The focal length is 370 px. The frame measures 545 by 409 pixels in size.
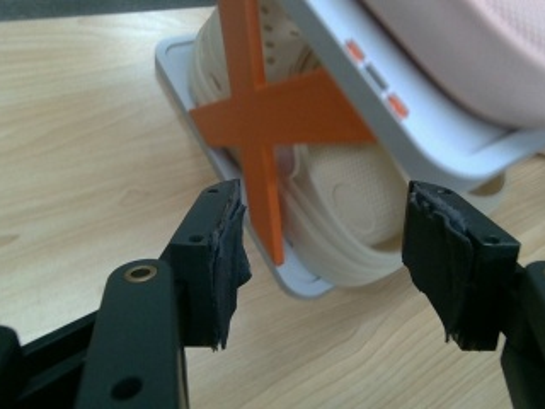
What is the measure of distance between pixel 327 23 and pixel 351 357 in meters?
0.211

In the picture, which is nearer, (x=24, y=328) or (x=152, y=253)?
(x=24, y=328)

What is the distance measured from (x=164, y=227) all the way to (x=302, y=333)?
121 millimetres

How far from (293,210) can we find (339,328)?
0.300ft

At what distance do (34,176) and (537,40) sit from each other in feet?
0.951

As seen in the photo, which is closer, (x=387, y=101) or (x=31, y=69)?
(x=387, y=101)

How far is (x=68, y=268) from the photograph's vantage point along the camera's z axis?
0.778ft

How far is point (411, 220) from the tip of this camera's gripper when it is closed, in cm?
2.7

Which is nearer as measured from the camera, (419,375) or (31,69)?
(419,375)

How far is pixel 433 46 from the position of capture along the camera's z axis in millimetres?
128

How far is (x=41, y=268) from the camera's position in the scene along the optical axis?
0.234m

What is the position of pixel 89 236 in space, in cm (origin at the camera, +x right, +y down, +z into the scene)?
(-12.1, 2.1, 25.0)

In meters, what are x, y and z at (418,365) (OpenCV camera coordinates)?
(0.105, 0.116, 0.260)

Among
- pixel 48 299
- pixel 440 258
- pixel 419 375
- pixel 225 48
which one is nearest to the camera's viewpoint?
pixel 440 258

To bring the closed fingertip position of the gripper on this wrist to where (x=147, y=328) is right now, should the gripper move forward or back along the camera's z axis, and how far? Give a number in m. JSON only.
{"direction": "back", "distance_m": 0.053}

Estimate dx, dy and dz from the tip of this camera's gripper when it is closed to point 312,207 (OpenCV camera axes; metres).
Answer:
(0.011, 0.000, 0.123)

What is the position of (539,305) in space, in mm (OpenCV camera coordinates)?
(45, 17, 60)

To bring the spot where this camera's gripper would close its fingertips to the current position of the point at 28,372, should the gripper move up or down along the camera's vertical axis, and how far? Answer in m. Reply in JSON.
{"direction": "down", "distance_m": 0.025}

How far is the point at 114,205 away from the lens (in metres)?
0.264

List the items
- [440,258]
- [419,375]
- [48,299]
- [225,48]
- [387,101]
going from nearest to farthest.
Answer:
[440,258] → [387,101] → [225,48] → [48,299] → [419,375]

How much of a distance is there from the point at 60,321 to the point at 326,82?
20.3 centimetres

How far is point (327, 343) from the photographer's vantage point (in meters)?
0.253

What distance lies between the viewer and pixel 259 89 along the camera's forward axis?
0.191 m

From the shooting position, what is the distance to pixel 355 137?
0.144 metres

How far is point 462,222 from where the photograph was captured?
0.260 feet

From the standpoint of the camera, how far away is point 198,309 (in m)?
0.079

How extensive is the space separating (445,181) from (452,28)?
52mm
